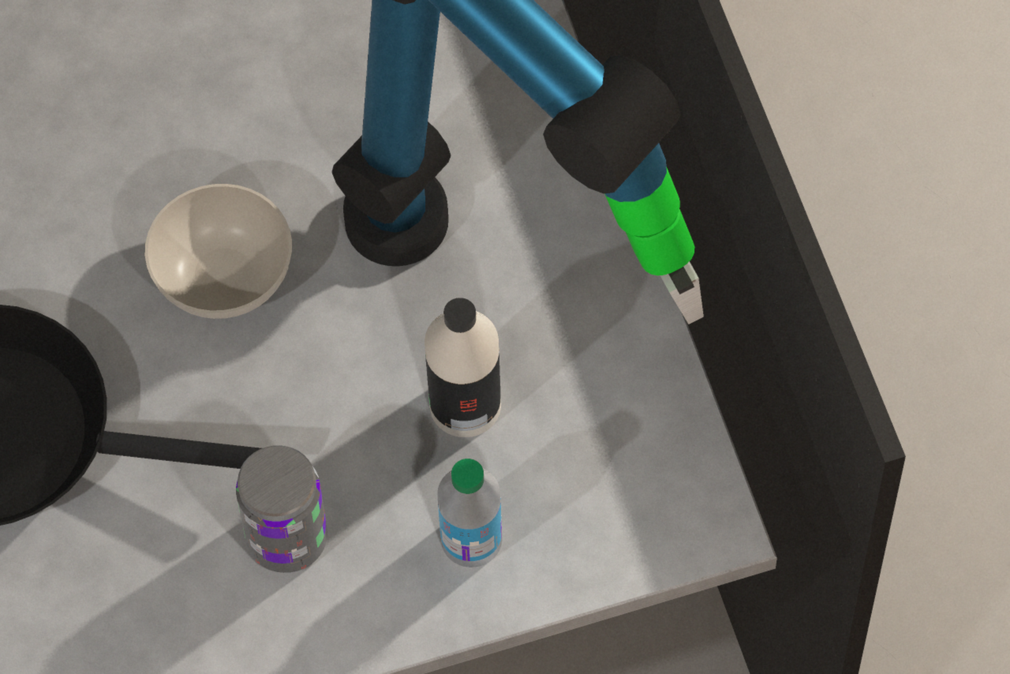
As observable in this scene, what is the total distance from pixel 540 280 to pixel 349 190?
21.7 centimetres

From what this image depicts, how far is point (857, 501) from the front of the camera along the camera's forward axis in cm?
318.0

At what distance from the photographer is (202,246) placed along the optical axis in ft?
10.91

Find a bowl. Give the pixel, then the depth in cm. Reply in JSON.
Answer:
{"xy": [218, 250], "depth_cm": 332.5}

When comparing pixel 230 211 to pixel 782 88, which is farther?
pixel 782 88

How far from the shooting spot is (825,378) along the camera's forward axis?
124.54 inches

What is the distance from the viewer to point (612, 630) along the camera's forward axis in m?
4.08

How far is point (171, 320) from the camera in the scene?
3.29 m

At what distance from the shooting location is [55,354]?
3261mm

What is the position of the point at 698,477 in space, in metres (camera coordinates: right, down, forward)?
(0.187, 0.135, 3.208)

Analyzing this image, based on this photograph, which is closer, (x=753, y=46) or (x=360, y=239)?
(x=360, y=239)

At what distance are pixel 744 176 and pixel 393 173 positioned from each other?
1.155 feet

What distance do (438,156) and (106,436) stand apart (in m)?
0.42

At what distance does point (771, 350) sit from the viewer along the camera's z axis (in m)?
3.38

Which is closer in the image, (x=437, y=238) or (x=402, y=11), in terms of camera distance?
(x=402, y=11)

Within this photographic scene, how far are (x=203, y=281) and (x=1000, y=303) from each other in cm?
134.3

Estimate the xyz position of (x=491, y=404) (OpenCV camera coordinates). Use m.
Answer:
(-0.013, 0.065, 3.195)

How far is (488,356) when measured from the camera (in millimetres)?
3111
